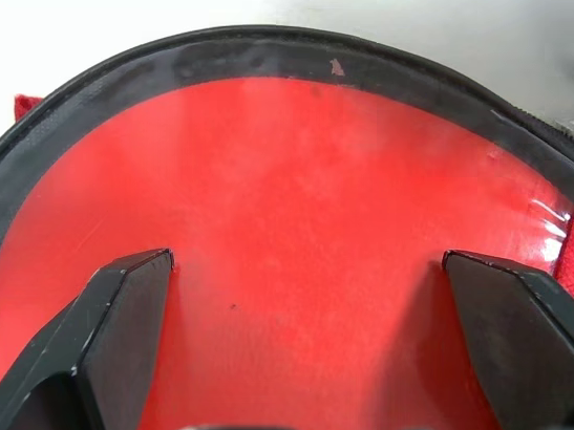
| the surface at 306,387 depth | 9 cm |
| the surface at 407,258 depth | 11 cm |
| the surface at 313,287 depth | 10 cm |
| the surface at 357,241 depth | 11 cm |
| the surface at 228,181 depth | 12 cm |
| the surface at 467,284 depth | 10 cm |
